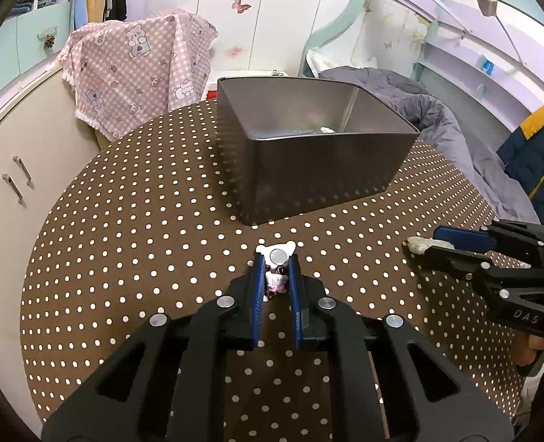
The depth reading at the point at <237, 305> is 0.079 metres.
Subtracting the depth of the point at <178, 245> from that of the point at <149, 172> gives 0.032 metres.
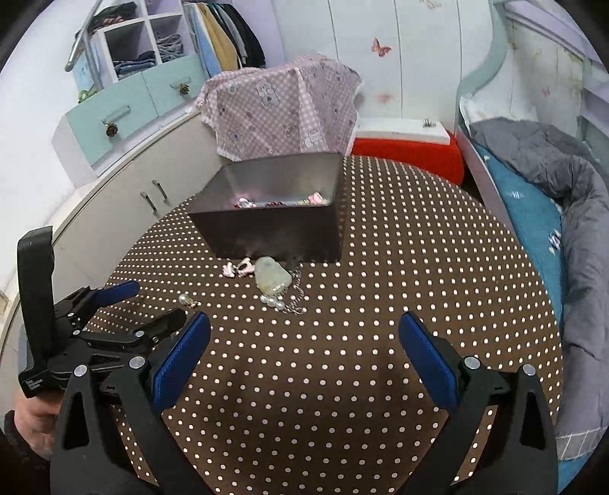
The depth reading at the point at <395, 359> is 0.147 metres.
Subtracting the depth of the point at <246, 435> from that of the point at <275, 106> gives 0.673 metres.
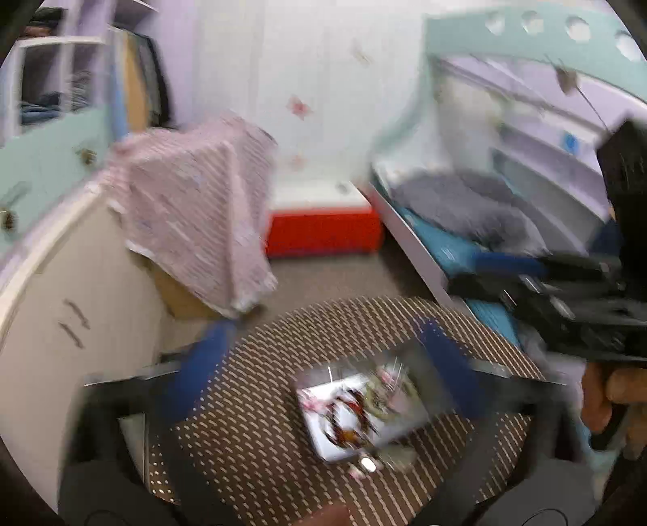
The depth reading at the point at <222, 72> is 1.025 metres.
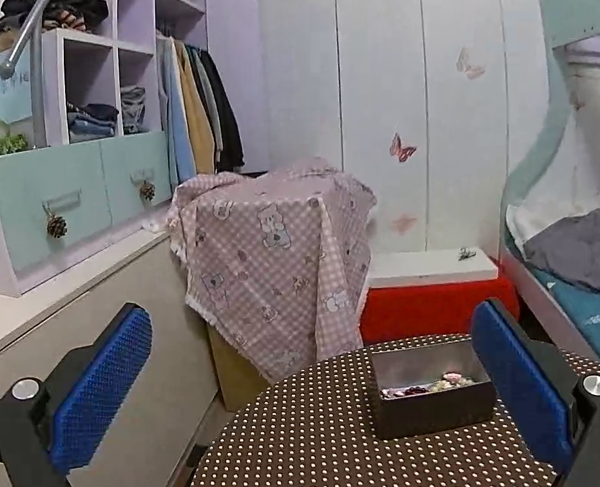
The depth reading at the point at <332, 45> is 1.610 metres.
